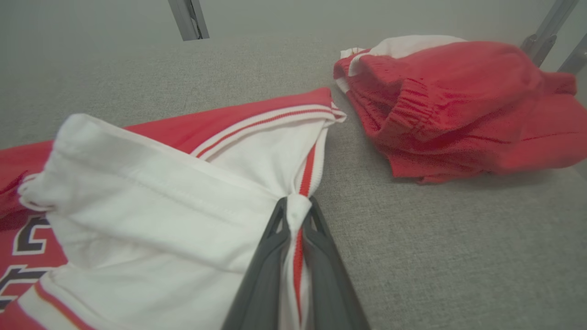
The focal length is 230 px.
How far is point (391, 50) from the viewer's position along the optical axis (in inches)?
6.93

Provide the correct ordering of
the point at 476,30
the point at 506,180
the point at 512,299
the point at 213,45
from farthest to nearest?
the point at 476,30 → the point at 213,45 → the point at 506,180 → the point at 512,299

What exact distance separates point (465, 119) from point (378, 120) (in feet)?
0.185

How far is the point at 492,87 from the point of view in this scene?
11.0 centimetres

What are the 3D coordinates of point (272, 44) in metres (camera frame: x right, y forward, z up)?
(-0.026, 0.302, 0.188)

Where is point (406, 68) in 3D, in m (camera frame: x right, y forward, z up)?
(0.072, 0.140, 0.072)

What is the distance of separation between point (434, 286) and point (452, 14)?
82.3 cm

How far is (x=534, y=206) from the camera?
0.129 m

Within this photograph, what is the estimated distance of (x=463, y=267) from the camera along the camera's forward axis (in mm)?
111

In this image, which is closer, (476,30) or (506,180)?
(506,180)

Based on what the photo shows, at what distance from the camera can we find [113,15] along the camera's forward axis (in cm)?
52.2

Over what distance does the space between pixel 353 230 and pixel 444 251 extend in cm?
4.8

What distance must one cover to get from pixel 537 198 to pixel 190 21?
73.0 centimetres

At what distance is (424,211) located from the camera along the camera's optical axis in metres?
0.131

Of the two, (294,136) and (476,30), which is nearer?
(294,136)

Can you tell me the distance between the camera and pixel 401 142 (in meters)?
0.128

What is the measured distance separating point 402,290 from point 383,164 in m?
0.080

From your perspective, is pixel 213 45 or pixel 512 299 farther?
pixel 213 45

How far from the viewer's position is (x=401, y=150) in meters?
0.137

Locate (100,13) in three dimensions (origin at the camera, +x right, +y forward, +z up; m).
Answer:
(-0.459, 0.513, 0.408)

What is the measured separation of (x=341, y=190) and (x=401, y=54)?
12.7cm

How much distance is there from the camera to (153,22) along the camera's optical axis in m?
0.548

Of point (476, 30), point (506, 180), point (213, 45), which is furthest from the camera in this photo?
point (476, 30)
